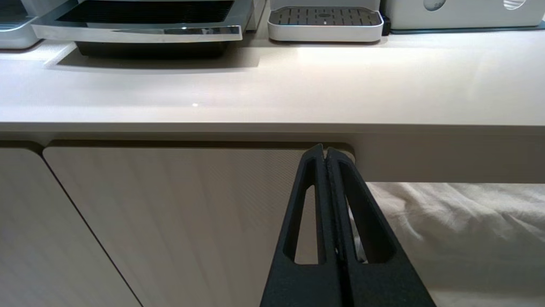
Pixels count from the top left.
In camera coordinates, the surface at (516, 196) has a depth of 71cm.
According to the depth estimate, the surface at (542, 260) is 69cm from the camera.
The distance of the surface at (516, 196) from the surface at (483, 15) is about 38cm.
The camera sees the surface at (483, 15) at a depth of 59cm.
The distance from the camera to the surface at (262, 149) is 43cm.
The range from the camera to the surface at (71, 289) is 72cm.
